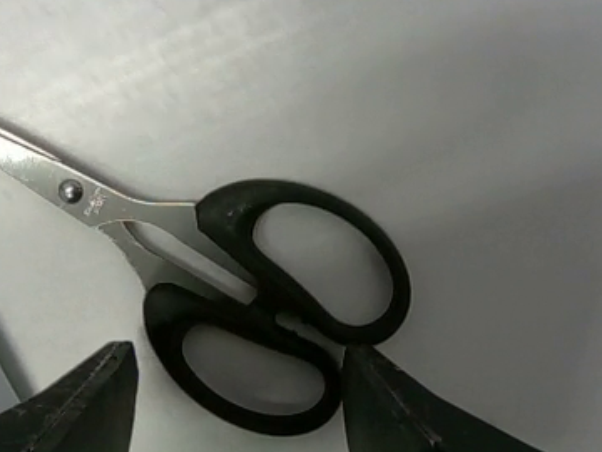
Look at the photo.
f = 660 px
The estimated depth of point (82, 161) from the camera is 5.6 inches.
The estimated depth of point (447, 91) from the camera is 5.3 inches.
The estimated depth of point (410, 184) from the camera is 5.5 inches.
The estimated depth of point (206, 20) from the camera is 5.3 inches.
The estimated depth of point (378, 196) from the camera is 5.5 inches.
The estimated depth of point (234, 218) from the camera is 5.5 inches.
